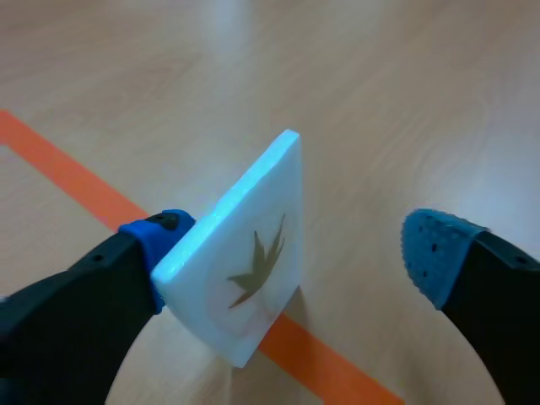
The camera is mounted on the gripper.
Estimate the camera's range to the spot at (73, 310). In cm, please. Return JSON.
Answer: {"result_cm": 7.0}
So which is further, the spot at (164, 110) or the spot at (433, 176)? Return JSON.
Answer: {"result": "spot at (164, 110)"}
I'd like to know the distance between the spot at (433, 176) and the spot at (119, 279). In cm, please. Return JSON.
Answer: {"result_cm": 18.6}
What's the camera-distance offset of the spot at (316, 102) beyond the spot at (119, 279) in cm? Return JSON.
Answer: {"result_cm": 16.1}
What's the 3D distance the spot at (316, 102) to the spot at (525, 379) in cm? Return JSON.
Answer: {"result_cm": 20.8}
